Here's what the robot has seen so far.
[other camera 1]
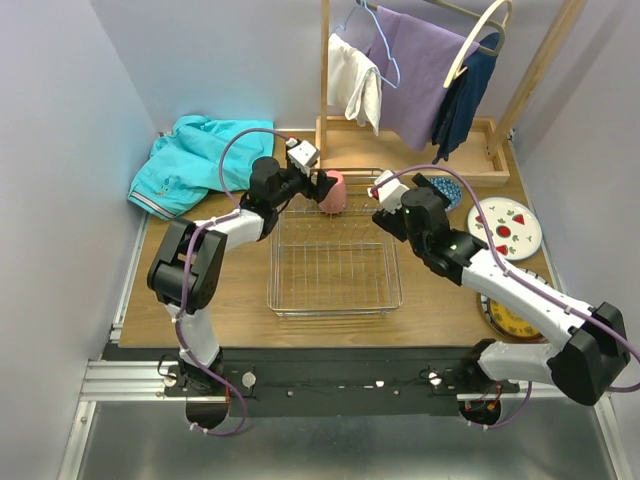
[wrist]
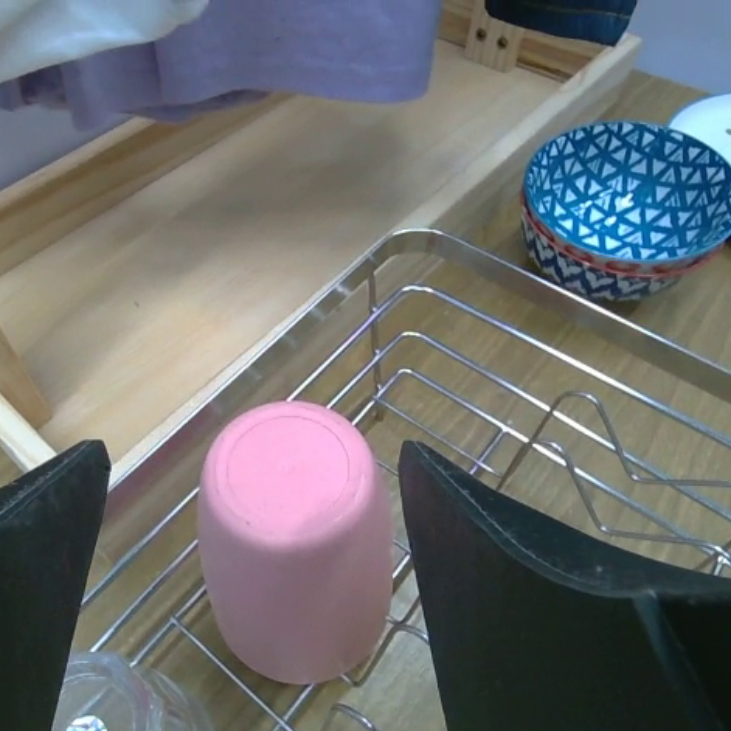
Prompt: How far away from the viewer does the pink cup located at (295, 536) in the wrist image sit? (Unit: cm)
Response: 17

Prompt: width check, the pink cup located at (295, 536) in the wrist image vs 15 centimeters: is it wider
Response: no

